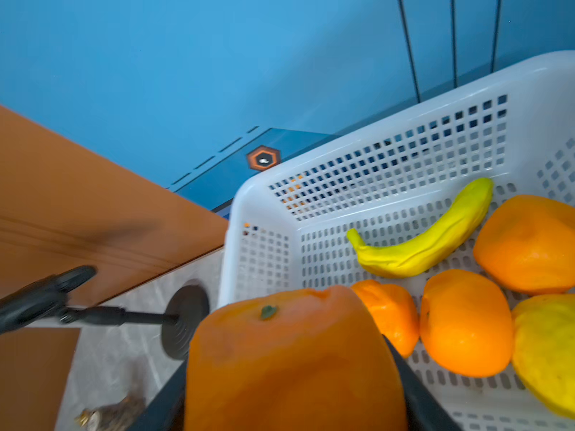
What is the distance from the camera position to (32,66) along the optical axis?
0.647ft

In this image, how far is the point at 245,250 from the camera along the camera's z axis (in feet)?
0.998

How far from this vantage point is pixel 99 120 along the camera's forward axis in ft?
0.797

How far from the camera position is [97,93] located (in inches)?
8.66

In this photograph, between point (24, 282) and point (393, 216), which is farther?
point (24, 282)

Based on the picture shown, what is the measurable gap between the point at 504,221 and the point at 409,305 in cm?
10.1

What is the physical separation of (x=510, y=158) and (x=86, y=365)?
86.3cm

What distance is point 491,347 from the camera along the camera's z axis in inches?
6.49

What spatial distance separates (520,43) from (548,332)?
24.4 centimetres

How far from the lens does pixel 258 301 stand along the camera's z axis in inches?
3.45

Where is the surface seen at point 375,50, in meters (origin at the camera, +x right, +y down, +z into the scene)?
(0.080, -0.141, 0.214)

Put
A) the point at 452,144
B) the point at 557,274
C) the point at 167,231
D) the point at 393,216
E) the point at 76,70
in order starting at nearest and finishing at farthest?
the point at 557,274
the point at 76,70
the point at 452,144
the point at 393,216
the point at 167,231

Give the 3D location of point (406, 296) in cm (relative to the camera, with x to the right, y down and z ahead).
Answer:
(11.5, 7.2, 22.9)

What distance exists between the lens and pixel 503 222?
0.188m

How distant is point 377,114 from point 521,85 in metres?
0.123

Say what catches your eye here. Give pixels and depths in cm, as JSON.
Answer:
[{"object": "banana", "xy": [425, 239], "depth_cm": 23.8}, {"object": "white basket", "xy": [452, 101], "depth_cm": 20.3}, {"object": "orange", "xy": [286, 358], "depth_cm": 6.5}]

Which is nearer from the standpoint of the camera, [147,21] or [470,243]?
[147,21]

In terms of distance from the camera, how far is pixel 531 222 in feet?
0.555
